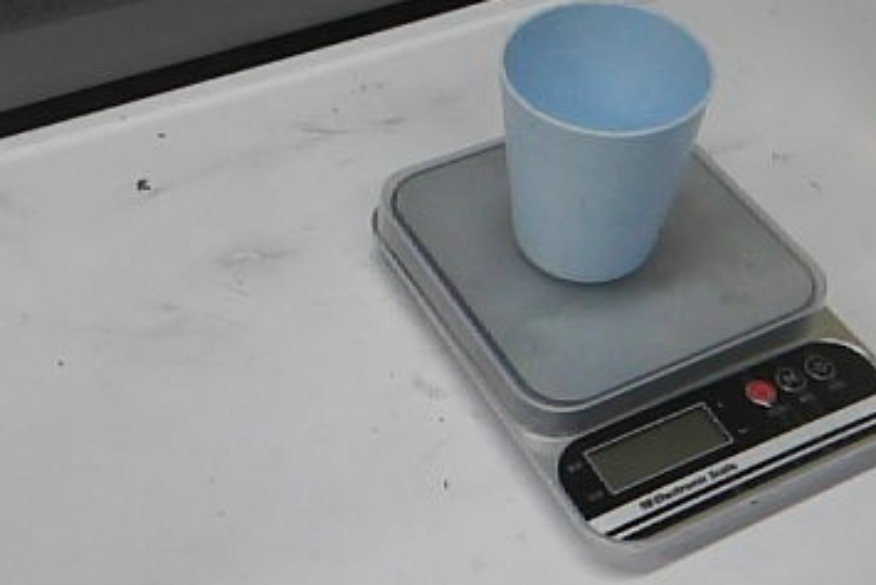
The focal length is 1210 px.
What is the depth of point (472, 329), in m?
0.454
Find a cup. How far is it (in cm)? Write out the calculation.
Pixel: (608, 82)
Endpoints: (607, 6), (607, 280)
Apparent span = 280 - 6 = 274 px
Physical span ≈ 9.9 cm
Distance = focal length · physical span / apparent span = 1210 · 9.9 / 274 = 43.7 cm
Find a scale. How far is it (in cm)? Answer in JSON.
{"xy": [689, 396], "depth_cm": 45.9}
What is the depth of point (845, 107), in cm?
61.5
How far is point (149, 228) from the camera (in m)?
0.535
